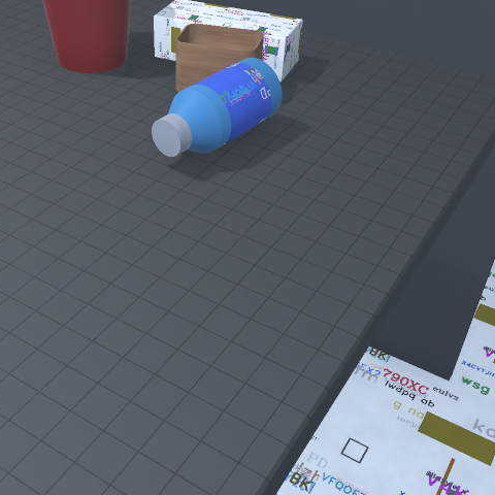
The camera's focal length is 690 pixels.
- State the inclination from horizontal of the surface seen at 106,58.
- 83°
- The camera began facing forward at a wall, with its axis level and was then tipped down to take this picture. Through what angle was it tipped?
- 39°
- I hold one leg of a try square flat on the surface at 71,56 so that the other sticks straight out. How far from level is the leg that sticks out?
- 7°
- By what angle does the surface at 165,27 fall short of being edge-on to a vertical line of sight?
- 0°
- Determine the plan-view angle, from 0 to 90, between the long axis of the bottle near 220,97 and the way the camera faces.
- 35°
